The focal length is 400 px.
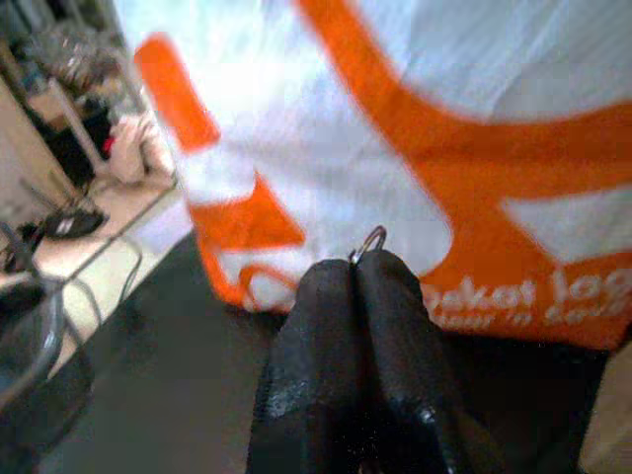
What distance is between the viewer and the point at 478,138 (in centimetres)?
14.6

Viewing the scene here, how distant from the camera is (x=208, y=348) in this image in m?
0.287

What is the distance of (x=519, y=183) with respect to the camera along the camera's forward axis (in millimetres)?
153

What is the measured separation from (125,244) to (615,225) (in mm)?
388

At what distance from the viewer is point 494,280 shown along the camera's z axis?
7.38 inches

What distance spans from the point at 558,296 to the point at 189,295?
0.260m

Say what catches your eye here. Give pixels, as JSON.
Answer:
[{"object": "key ring", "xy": [369, 241]}]

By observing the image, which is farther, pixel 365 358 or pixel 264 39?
pixel 264 39

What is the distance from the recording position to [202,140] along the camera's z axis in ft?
0.685

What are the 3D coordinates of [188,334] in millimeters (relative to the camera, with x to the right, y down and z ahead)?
(-96, 76, 299)

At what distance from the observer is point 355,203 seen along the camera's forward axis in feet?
0.612

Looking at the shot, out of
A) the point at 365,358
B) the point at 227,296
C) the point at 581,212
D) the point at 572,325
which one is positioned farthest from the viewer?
the point at 227,296

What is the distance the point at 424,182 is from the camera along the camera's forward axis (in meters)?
0.166

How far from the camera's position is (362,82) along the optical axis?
0.488 ft

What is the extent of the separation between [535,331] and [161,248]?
31.2 centimetres

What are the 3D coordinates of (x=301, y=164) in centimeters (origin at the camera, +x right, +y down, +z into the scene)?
(-0.6, -3.2, 18.5)

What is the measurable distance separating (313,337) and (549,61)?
0.387ft

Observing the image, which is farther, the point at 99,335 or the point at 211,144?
the point at 99,335
